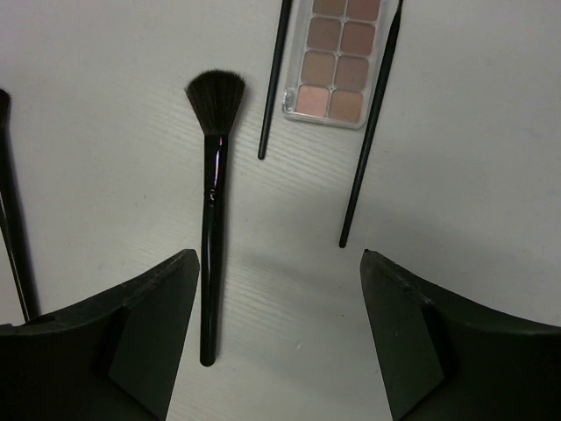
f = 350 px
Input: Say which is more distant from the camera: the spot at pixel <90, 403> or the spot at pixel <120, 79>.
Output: spot at pixel <120, 79>
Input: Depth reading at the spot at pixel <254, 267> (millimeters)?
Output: 229
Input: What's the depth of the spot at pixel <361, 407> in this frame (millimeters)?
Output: 228
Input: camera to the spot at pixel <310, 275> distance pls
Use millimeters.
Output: 226
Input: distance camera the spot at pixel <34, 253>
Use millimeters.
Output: 242
